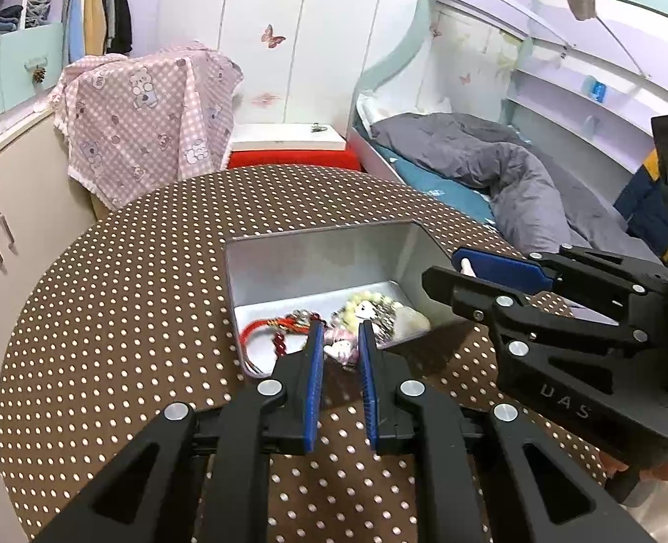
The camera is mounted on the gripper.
Operator: Where in the image do you see the dotted brown worktop, and how far from the camera (in centimetres)? Don't guess: give 'absent' if it isn't shown.
Robot: (107, 325), 18.8 cm
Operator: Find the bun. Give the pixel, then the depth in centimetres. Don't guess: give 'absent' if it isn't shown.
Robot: absent
Operator: Between pixel (458, 34) and pixel (143, 201), which is at greater depth?
Robot: Pixel (458, 34)
Operator: How far is pixel (240, 200) from where the picture was taken?
Robot: 33.4 cm
Operator: Point to the pink charm, then give the depth in centimetres. Don't guess: give 'absent' if it isn't shown.
Robot: (342, 348), 12.6 cm
